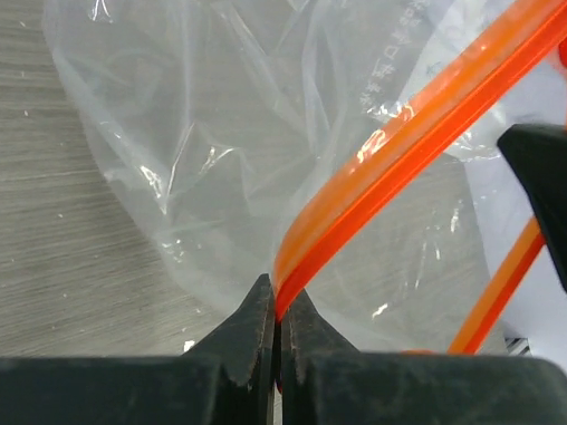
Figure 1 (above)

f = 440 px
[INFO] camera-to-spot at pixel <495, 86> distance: 10.8 cm.
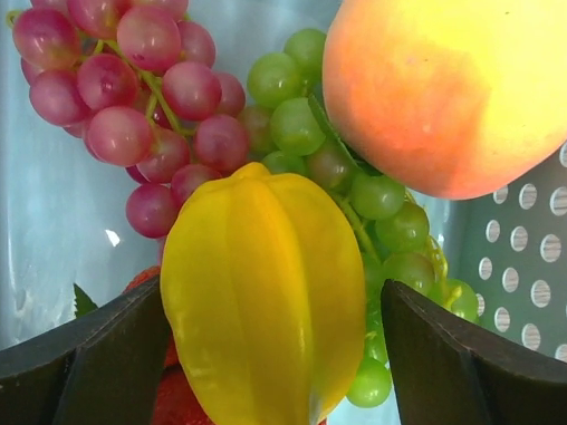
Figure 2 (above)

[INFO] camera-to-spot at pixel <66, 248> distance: 17.7 cm.
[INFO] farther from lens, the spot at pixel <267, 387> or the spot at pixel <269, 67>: The spot at pixel <269, 67>.
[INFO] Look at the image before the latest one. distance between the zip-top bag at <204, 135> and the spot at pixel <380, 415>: 36.1 cm.
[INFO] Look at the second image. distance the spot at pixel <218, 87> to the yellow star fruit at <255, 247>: 6.7 cm.
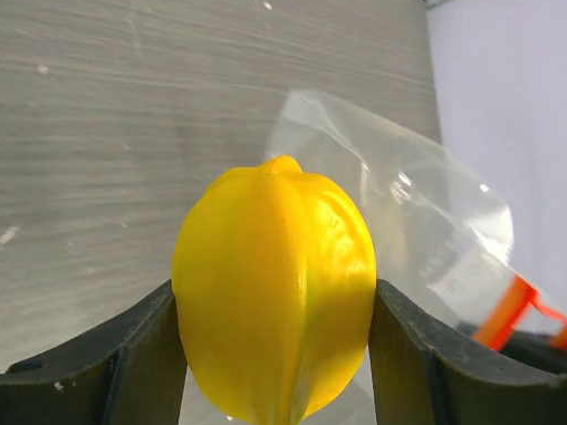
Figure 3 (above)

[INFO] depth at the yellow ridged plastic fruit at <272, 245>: 10.7 cm.
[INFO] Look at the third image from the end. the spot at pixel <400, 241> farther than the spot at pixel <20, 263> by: 26.3 cm.
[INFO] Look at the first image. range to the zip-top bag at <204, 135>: 37.5 cm.
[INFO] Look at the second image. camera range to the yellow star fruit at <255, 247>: 9.3 cm.
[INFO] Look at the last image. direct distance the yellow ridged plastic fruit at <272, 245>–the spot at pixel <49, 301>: 25.3 cm.
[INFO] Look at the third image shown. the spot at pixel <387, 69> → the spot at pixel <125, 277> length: 49.8 cm.
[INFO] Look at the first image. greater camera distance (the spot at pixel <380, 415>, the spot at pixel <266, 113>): The spot at pixel <266, 113>.
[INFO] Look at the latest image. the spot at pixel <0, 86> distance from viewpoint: 29.3 cm.
